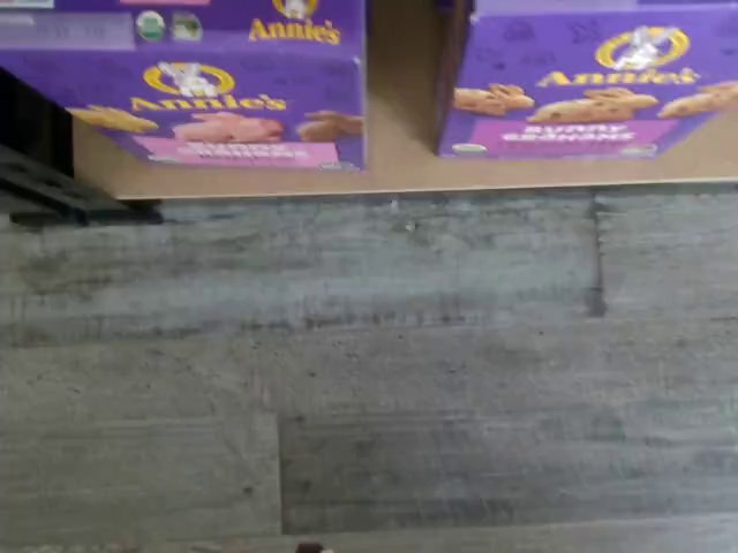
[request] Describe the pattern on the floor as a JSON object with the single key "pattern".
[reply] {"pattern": "wood-grain planks"}
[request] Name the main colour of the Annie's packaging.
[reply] Purple
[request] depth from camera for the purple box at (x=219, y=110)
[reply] 31.1 cm
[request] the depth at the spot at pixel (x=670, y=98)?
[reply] 33.1 cm
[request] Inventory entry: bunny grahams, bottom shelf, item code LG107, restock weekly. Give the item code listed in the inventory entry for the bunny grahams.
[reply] LG107
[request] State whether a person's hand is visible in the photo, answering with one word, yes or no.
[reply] No
